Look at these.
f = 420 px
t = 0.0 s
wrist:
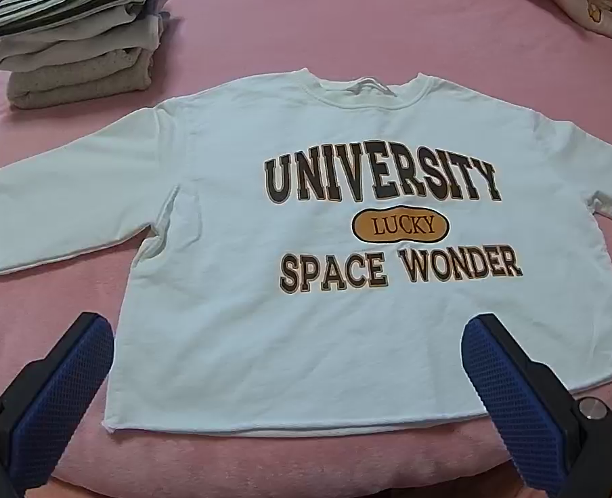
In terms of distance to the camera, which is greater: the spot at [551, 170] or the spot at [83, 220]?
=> the spot at [551, 170]
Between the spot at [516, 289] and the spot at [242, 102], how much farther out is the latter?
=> about 4.7 in
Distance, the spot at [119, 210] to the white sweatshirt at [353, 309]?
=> about 9.6 in
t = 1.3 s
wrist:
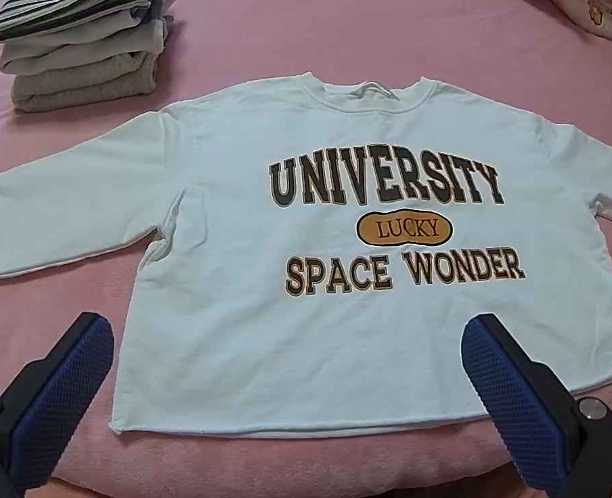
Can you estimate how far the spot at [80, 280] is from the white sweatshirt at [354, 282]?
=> about 10.0 in
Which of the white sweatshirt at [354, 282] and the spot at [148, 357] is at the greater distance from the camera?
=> the white sweatshirt at [354, 282]
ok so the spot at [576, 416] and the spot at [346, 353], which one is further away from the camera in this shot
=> the spot at [346, 353]
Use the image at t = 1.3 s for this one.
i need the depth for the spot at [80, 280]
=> about 13.9 in
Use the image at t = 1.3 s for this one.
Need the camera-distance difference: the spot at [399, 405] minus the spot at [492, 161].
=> about -6.5 in
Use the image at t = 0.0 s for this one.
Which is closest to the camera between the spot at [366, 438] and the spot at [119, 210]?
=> the spot at [366, 438]
